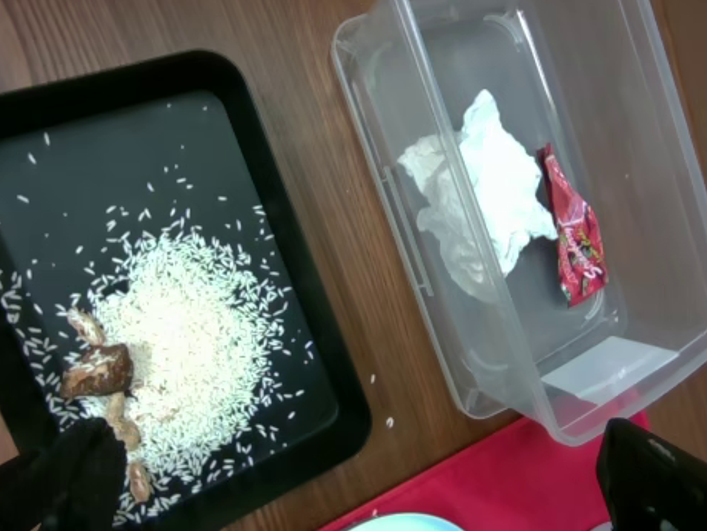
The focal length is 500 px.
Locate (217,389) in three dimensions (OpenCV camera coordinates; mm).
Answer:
(-90, 82, 331)

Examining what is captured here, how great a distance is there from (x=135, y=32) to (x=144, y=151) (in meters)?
0.08

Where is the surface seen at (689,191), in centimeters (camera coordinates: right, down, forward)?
(24.1, -5.3, 35.0)

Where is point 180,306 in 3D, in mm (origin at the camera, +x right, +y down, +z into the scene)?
(-112, 26, 324)

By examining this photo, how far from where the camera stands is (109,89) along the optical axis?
30.3cm

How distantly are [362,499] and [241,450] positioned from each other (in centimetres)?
10.0

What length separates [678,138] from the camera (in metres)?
0.35

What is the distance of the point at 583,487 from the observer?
43.2 cm

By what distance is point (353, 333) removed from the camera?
368mm

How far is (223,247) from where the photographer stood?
33.5 centimetres

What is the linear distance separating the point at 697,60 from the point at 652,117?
21.1 centimetres

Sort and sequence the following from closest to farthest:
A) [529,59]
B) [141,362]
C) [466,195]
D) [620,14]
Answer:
[466,195] < [141,362] < [620,14] < [529,59]

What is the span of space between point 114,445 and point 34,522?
2.3cm

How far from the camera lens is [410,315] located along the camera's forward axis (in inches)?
15.10

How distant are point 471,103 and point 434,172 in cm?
9.8

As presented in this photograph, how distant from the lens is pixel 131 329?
12.37 inches

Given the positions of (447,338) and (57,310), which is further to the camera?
(447,338)

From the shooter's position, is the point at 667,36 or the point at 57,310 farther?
the point at 667,36

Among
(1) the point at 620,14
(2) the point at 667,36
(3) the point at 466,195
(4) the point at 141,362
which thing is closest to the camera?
(3) the point at 466,195

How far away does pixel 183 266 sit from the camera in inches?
12.84

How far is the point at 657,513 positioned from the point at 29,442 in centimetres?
31.8

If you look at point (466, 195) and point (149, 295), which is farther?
point (149, 295)

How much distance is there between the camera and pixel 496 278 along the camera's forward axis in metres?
0.29
